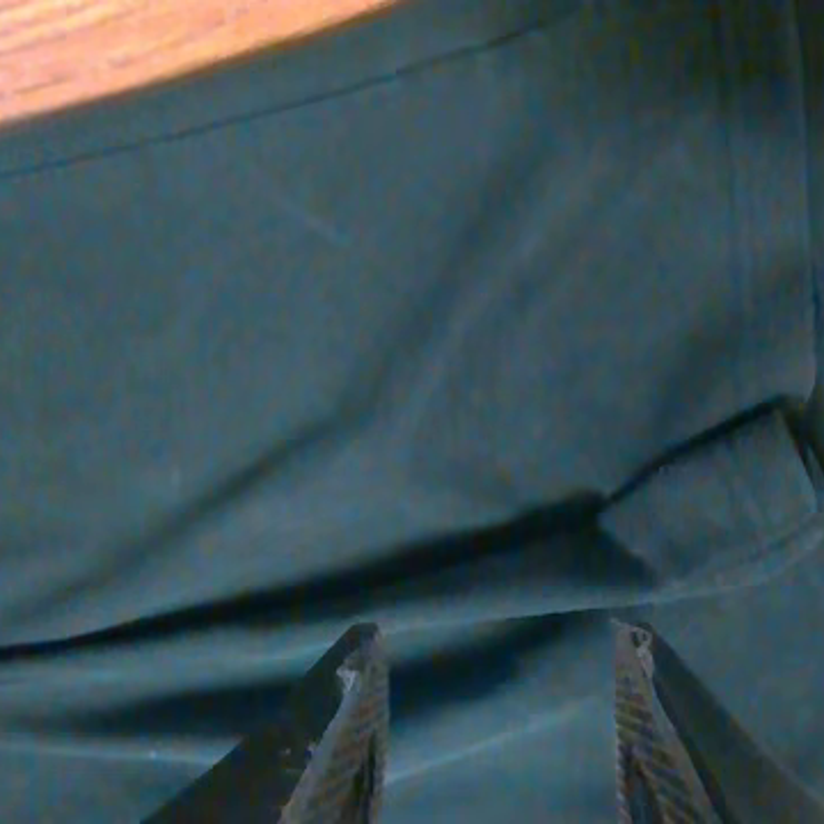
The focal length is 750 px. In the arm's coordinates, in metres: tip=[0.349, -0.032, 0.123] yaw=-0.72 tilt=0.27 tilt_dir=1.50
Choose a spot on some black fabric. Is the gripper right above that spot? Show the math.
Black fabric: at (346, 344)
Spot straight below the gripper: (575, 430)
Gap right in the picture ≈ -0.071 m
Gap up in the picture ≈ 0.024 m
Picture right, in the arm's axes = (cos(yaw), sin(yaw)) = (cos(-0.72), sin(-0.72)) = (0.752, -0.659)
Picture up, in the arm's axes = (-sin(yaw), cos(yaw)) = (0.659, 0.752)
Move = gap right × picture right + gap up × picture up = -0.071 × (0.752, -0.659) + 0.024 × (0.659, 0.752) = (-0.038, 0.065) m
New position = tip + move = (0.349, -0.032) + (-0.038, 0.065) = (0.311, 0.033) m
Distance to move = √((-0.038)² + 0.065²) = 0.075 m
Lined up (within 0.02 m)? 0.075 ≥ 0.02, so no
